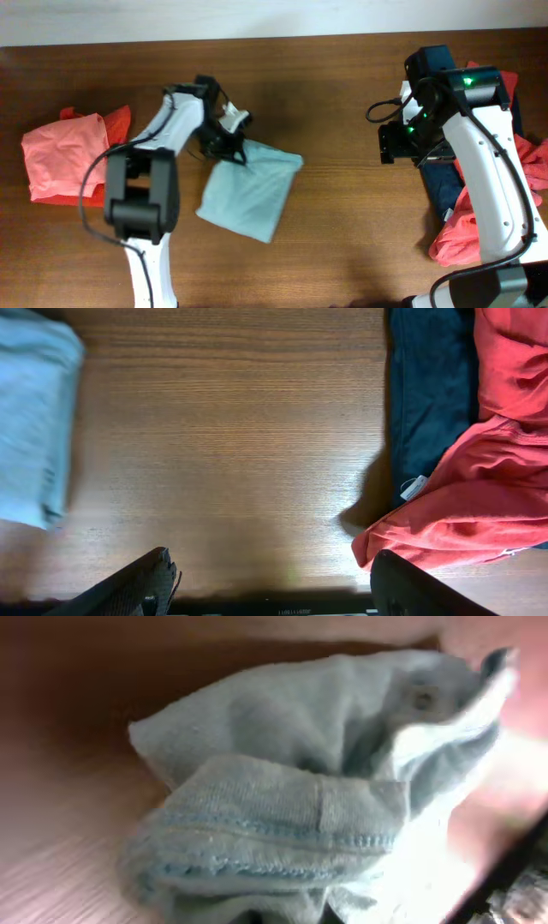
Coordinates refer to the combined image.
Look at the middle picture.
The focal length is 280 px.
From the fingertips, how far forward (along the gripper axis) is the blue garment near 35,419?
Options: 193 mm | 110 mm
193 mm
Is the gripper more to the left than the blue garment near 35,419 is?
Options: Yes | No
No
